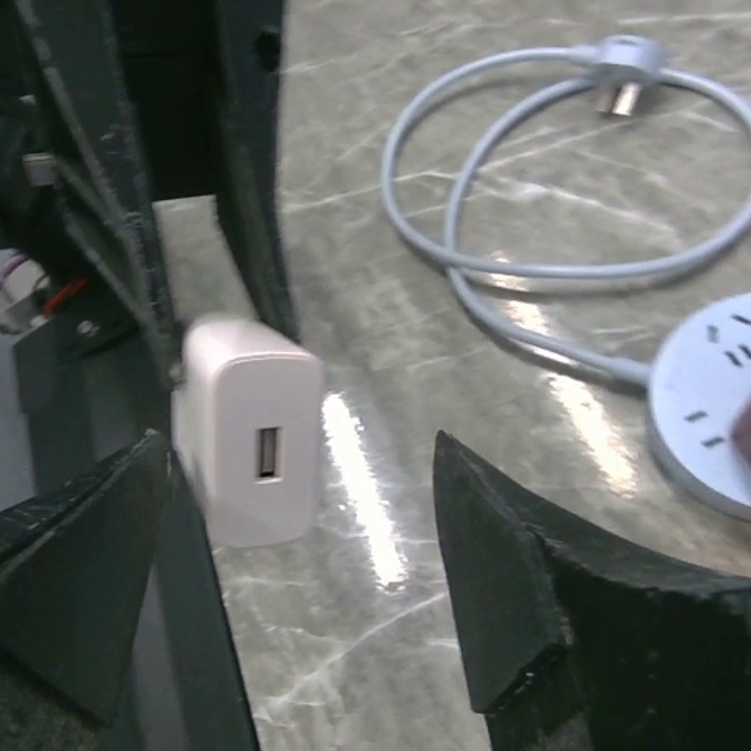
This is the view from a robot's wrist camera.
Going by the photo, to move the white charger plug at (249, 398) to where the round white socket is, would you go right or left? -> right
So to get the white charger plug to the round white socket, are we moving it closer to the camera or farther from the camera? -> farther
